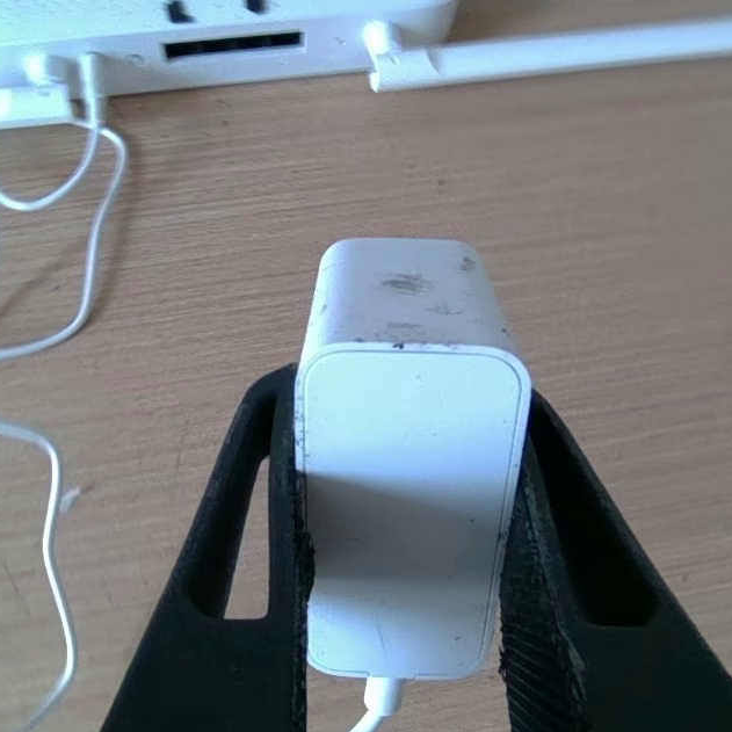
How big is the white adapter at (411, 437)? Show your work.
True size ≈ 7.2 cm
Edge pixels: (402, 679), (419, 240)
Size in the image = √((419 − 402)² + (679 − 240)²) = 439 px
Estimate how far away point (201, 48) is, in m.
0.300
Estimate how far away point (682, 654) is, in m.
0.077
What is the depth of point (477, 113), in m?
0.322
